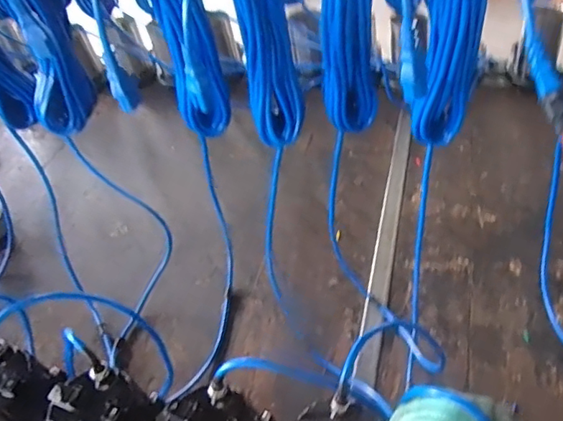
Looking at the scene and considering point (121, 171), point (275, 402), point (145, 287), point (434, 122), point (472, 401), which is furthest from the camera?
point (121, 171)

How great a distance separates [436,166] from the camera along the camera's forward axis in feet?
3.411

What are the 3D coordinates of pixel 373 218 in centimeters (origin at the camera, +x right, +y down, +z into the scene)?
(18.2, 1.4, 98.9)

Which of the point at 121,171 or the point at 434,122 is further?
the point at 121,171

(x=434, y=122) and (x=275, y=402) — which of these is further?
(x=275, y=402)

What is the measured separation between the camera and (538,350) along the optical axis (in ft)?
2.425

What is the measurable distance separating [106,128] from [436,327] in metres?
0.909

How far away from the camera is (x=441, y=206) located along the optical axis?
3.183 ft

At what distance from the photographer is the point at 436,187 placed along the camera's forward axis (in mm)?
1005

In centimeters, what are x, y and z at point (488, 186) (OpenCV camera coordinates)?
(41.2, -4.9, 98.1)

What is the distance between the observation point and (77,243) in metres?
1.119

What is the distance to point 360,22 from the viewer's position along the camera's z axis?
1.694ft

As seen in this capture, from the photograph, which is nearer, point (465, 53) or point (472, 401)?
point (472, 401)

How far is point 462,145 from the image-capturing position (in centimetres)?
107.4

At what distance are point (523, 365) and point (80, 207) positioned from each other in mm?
945

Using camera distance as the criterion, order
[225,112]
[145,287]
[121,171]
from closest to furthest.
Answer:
[225,112]
[145,287]
[121,171]

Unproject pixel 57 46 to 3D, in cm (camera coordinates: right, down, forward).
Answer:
(-28.0, -21.0, 68.2)

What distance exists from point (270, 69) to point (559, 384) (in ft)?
1.922

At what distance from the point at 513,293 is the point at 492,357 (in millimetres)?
119

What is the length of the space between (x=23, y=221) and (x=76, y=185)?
0.127 metres

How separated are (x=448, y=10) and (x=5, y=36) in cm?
60.4

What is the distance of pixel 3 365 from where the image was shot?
2.053 feet

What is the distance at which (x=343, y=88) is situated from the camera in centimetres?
58.6
